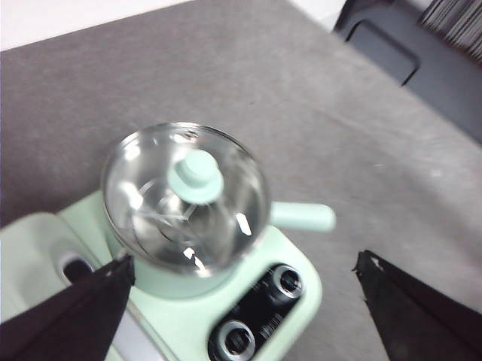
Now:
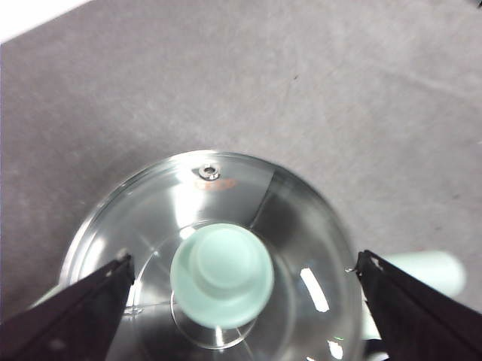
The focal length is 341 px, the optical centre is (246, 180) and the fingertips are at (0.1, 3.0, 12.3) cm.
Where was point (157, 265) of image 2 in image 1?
[150, 193]
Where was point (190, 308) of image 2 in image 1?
[179, 191]
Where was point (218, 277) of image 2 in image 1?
[195, 173]
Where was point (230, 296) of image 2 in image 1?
[199, 187]
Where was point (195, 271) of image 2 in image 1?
[184, 169]
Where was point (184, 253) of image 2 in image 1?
[177, 165]
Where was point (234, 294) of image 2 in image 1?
[201, 186]
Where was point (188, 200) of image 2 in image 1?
[175, 153]
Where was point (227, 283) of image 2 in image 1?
[200, 175]
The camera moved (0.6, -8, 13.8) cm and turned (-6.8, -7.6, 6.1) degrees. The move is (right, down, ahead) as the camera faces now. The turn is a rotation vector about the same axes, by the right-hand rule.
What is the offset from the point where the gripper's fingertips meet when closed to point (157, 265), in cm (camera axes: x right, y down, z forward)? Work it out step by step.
Match in image 1: (150, 193)
Lens distortion: small
With the camera's turn undone = (150, 193) rotated by (6.8, 7.6, -6.1) degrees = (197, 160)
Parallax in y = 160 − 265 = -105 px
Pixels from centre = 160 − 180 = -20 px
Depth = (focal length × move down − pixels from centre × move ahead) ÷ parallax = (341 × (-8) − (-20) × 13.8) ÷ (-105) = (-2728 − (-276)) ÷ (-105) = -2452 ÷ (-105) = 23.4 cm
Right of the camera = (x − centre x) × depth ÷ focal length = (157 − 246) × 23.4 ÷ 341 = -6.1 cm
Down from the camera = (y − centre y) × depth ÷ focal length = (265 − 180) × 23.4 ÷ 341 = 5.8 cm
From the fingertips = (right, down, depth) − fingertips = (-6.1, 5.8, 23.4) − (0.1, 3.0, 12.3) = (-6.2, 2.8, 11.1) cm
Between the fingers? no
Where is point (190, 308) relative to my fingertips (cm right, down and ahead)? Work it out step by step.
Match in image 1: (179, 191)
Lens distortion: small
With the camera's turn undone = (179, 191) rotated by (6.8, 7.6, -6.1) degrees = (224, 155)
Parallax in y = 155 − 308 = -153 px
Pixels from centre = 155 − 180 = -25 px
Depth = (focal length × move down − pixels from centre × move ahead) ÷ parallax = (341 × (-8) − (-25) × 13.8) ÷ (-153) = (-2728 − (-345)) ÷ (-153) = -2383 ÷ (-153) = 15.6 cm
Right of the camera = (x − centre x) × depth ÷ focal length = (190 − 246) × 15.6 ÷ 341 = -2.6 cm
Down from the camera = (y − centre y) × depth ÷ focal length = (308 − 180) × 15.6 ÷ 341 = 5.9 cm
From the fingertips = (right, down, depth) − fingertips = (-2.6, 5.9, 15.6) − (0.1, 3.0, 12.3) = (-2.7, 2.9, 3.3) cm
Between the fingers? no
